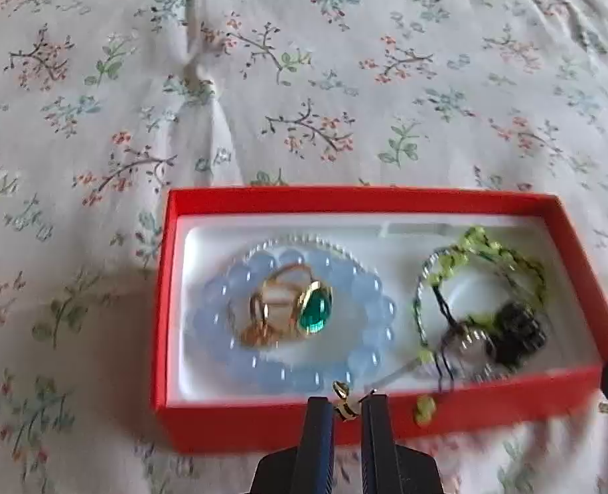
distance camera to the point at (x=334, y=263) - 0.20 meters
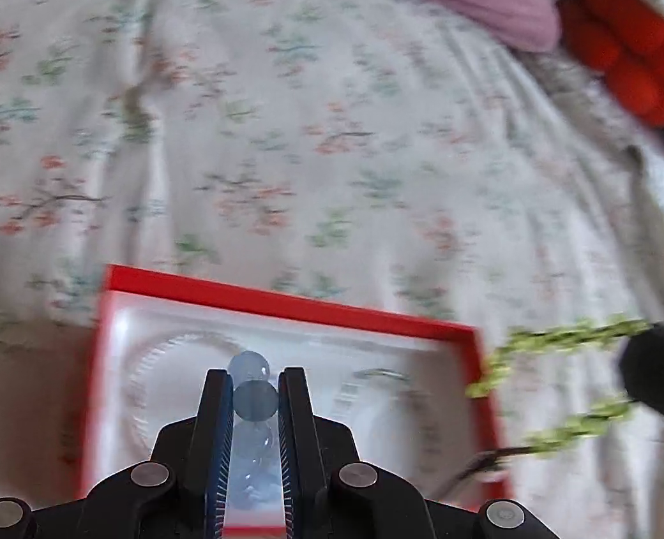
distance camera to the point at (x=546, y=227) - 0.41 meters
